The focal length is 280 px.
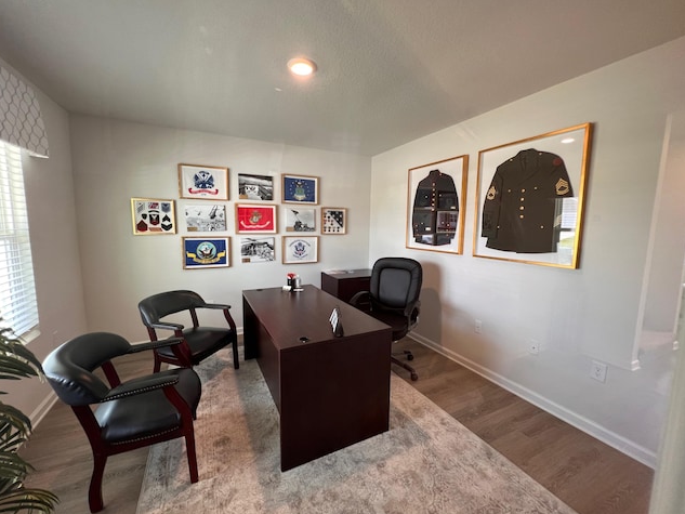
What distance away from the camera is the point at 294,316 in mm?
2019

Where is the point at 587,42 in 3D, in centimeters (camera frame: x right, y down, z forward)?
(137, -120, 156)

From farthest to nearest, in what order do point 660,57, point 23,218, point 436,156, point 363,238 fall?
1. point 363,238
2. point 436,156
3. point 23,218
4. point 660,57

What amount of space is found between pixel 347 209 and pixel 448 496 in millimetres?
3241

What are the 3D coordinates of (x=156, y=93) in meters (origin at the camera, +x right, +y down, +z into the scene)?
(-1.48, -1.30, 2.22)

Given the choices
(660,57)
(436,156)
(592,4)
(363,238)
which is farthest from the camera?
(363,238)

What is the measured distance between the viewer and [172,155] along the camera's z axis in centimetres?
301

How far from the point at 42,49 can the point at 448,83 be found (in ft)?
8.49

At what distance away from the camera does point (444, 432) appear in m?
1.89

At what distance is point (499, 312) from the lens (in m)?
2.47

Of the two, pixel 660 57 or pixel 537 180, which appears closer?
pixel 660 57

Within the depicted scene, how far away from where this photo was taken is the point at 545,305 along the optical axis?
2133mm

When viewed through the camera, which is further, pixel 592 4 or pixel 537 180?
pixel 537 180

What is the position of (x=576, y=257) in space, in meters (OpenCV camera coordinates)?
(1.62, 0.00, 1.93)

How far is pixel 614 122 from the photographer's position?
1.75 m

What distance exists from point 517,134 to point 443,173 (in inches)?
30.6

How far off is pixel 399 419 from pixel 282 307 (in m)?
1.19

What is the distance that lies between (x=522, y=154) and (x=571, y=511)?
2281mm

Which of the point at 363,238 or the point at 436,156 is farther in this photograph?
the point at 363,238

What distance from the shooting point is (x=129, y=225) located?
2910 mm

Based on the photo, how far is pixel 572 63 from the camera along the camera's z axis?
1754mm

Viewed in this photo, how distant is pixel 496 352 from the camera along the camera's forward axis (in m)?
2.49

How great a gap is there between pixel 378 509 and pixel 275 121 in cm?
307
